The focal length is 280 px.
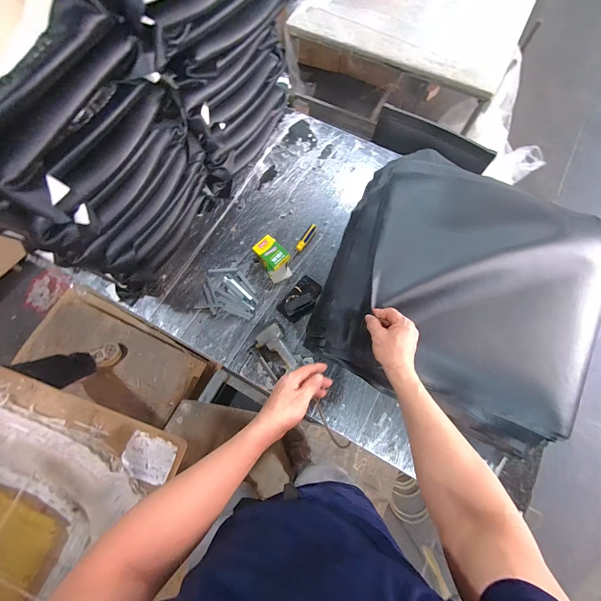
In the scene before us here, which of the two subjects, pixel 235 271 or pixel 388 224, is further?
pixel 235 271

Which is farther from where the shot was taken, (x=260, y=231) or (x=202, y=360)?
(x=202, y=360)

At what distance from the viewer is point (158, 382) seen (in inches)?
56.54

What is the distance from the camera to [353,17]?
5.483 feet

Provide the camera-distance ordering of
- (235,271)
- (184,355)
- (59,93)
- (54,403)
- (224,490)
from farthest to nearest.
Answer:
(184,355) > (235,271) > (54,403) > (59,93) > (224,490)

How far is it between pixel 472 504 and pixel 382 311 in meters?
0.315

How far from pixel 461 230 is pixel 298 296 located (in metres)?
0.512

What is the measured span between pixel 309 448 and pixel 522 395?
0.904 metres

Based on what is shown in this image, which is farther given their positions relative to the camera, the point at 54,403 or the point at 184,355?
the point at 184,355

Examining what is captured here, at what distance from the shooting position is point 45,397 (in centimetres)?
59.7

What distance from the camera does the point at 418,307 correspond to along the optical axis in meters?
0.628

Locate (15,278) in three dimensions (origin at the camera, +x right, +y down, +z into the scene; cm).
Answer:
(-183.0, -14.3, 181.6)

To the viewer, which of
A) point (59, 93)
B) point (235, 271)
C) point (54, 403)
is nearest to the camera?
point (59, 93)

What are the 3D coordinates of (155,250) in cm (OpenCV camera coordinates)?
(-48.8, -16.8, 95.1)

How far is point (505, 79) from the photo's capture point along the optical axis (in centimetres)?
171.0

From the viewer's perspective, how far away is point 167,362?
1.467 m

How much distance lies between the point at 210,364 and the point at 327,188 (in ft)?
3.576

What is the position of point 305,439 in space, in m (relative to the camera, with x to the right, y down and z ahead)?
(0.021, 0.618, 1.256)

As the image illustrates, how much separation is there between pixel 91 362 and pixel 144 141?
1.177 metres

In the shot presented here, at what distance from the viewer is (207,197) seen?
1102mm

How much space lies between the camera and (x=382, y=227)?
2.446 ft

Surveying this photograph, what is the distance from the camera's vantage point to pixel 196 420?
1364 millimetres

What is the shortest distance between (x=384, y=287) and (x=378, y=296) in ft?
0.086
